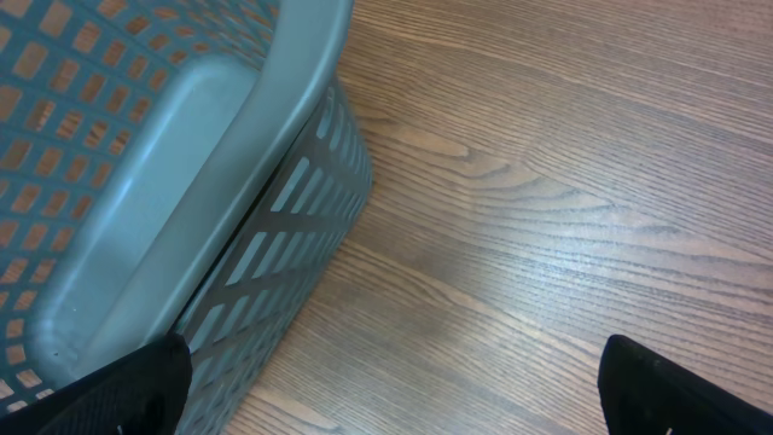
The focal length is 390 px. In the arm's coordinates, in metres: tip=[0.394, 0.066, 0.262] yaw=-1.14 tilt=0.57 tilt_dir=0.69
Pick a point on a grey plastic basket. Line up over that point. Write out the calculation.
Grey plastic basket: pixel (186, 162)
Going straight down, the gripper lands at: (433, 284)
Error right in the image ≈ -0.247 m
Error up in the image ≈ 0.117 m
Image right, in the arm's axes = (cos(yaw), sin(yaw)) = (cos(-1.14), sin(-1.14)) = (0.418, -0.909)
Image up, in the arm's axes = (-sin(yaw), cos(yaw)) = (0.909, 0.418)
Move = error right × image right + error up × image up = -0.247 × (0.418, -0.909) + 0.117 × (0.909, 0.418) = (0.003, 0.273) m
Target = tip + move = (0.394, 0.066) + (0.003, 0.273) = (0.397, 0.339) m
Distance to move = √(0.003² + 0.273²) = 0.273 m
Lined up before moving (within 0.02 m)? 0.273 ≥ 0.02, so no
